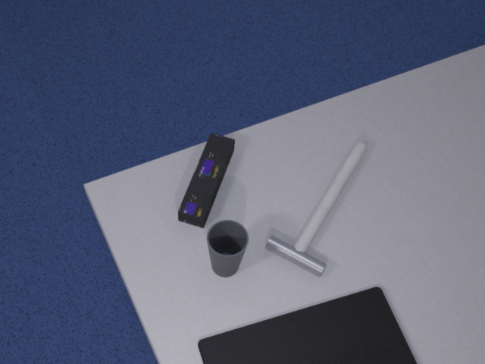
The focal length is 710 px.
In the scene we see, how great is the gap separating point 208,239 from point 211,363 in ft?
0.660

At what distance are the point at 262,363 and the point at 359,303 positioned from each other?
20.2 centimetres

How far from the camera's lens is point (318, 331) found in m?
1.193

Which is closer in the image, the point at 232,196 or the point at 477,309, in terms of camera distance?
the point at 477,309

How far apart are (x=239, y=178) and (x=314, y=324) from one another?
1.060ft

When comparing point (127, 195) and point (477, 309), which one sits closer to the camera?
point (477, 309)

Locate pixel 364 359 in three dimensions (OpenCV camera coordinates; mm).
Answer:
(202, 293, 1170)

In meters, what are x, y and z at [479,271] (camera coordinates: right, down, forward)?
(0.429, 0.161, 1.288)

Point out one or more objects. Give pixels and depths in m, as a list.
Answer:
- hammer (317,219): 1.296 m

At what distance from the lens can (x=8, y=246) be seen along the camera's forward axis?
2264 mm

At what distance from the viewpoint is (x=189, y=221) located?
4.242 ft

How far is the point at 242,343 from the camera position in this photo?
46.18 inches

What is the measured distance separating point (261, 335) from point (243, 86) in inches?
64.01

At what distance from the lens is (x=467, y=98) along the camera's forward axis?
4.962ft

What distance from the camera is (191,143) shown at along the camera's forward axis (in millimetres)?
2528

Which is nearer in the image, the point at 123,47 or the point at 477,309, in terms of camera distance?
the point at 477,309

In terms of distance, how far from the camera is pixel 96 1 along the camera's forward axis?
288.7 centimetres

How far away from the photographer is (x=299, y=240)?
1272 mm
